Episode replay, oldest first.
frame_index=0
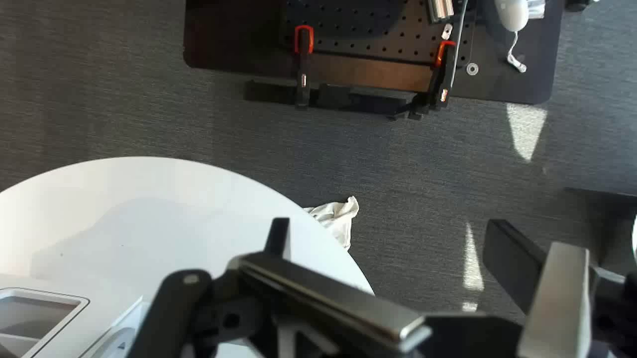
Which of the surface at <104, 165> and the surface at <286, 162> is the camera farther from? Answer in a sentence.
From the camera's viewpoint, the farther of the surface at <104, 165> and the surface at <286, 162> is the surface at <286, 162>.
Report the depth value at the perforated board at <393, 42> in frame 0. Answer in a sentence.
The perforated board at <393, 42> in frame 0 is at a depth of 0.57 m.
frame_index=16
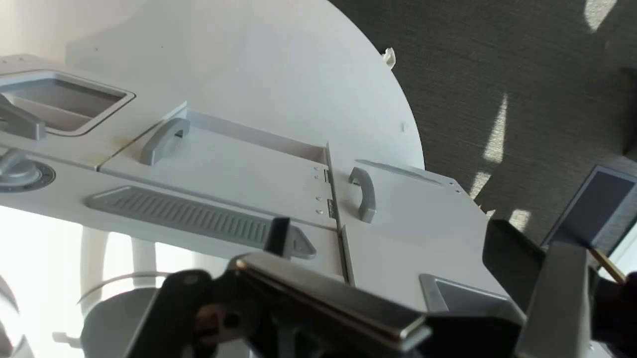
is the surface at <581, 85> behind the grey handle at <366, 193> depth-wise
Yes
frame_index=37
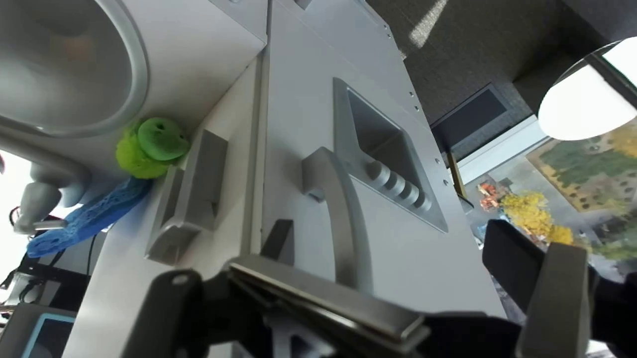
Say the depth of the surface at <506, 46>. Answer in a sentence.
In this image, the depth of the surface at <506, 46> is roughly 1.55 m.
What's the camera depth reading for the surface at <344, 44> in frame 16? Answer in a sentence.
From the lens, the surface at <344, 44> in frame 16 is about 0.64 m away.
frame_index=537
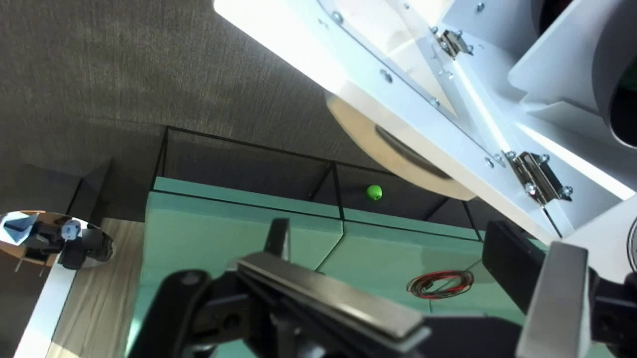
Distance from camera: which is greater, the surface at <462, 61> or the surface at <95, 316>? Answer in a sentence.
Comparing the surface at <462, 61> with the surface at <95, 316>, the object at greater depth is the surface at <95, 316>.
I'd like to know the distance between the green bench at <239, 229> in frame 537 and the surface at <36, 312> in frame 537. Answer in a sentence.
Taking depth into account, the green bench at <239, 229> in frame 537 and the surface at <36, 312> in frame 537 are 1.08 m apart.
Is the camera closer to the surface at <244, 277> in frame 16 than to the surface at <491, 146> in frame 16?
Yes
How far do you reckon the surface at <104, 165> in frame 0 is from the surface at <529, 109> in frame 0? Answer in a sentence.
The real-world distance between the surface at <104, 165> in frame 0 and the surface at <529, 109> in frame 0 is approximately 1.49 m.
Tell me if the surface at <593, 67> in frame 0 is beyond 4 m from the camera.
No
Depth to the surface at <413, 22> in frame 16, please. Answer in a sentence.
The camera sees the surface at <413, 22> in frame 16 at a depth of 1.29 m.
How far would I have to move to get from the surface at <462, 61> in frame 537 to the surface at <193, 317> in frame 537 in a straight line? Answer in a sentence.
As the crow flies, the surface at <462, 61> in frame 537 to the surface at <193, 317> in frame 537 is 0.35 m.
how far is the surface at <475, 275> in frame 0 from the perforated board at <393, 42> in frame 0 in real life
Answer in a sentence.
Measured in 3D, the distance from the perforated board at <393, 42> in frame 0 to the surface at <475, 275> in frame 0 is 1.22 m.
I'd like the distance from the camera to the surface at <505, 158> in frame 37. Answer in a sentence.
In camera coordinates, the surface at <505, 158> in frame 37 has a depth of 2.04 m.
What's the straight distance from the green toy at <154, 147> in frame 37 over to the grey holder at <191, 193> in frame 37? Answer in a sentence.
The estimated distance from the grey holder at <191, 193> in frame 37 to the green toy at <154, 147> in frame 37 is 0.12 m.
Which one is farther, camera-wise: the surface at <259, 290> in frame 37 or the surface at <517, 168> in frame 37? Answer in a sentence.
Of the surface at <259, 290> in frame 37 and the surface at <517, 168> in frame 37, the one with the larger depth is the surface at <517, 168> in frame 37.
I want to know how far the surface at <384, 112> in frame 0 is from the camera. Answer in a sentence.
The depth of the surface at <384, 112> in frame 0 is 1.36 m.
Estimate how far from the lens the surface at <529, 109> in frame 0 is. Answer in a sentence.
The camera's distance to the surface at <529, 109> in frame 0 comes out to 1.46 m.
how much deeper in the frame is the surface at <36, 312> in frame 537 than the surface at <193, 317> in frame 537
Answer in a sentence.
Relative to the surface at <193, 317> in frame 537, the surface at <36, 312> in frame 537 is further back by 1.57 m.
